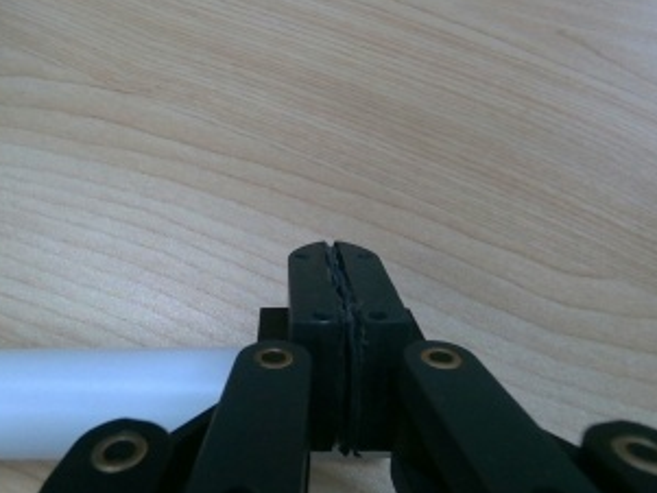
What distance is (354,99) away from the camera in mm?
167

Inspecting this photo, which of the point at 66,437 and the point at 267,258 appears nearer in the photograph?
the point at 66,437

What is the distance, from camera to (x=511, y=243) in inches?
5.71

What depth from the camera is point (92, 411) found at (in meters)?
0.083

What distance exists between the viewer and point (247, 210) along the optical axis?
145mm

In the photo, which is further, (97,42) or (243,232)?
(97,42)

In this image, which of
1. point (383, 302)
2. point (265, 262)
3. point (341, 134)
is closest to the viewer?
point (383, 302)

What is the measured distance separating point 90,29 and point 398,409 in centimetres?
18.2

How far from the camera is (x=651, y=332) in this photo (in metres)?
0.135

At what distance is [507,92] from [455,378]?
0.134 metres

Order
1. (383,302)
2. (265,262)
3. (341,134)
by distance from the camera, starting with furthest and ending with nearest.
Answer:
(341,134)
(265,262)
(383,302)

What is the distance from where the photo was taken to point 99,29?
0.583 ft

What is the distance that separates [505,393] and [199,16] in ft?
0.582

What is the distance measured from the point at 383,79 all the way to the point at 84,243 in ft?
0.378

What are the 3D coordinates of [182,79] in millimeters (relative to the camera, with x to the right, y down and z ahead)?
(-53, -60, 168)

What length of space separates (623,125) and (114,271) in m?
0.171

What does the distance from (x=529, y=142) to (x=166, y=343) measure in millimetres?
131

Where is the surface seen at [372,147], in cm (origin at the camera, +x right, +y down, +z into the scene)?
(1.4, -3.3, 15.8)

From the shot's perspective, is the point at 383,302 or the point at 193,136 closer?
the point at 383,302

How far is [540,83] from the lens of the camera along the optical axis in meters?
0.174

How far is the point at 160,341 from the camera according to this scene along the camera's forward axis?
12.6 centimetres

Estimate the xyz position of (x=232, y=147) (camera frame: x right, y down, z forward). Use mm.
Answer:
(-32, -33, 156)

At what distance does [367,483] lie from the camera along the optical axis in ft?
0.369
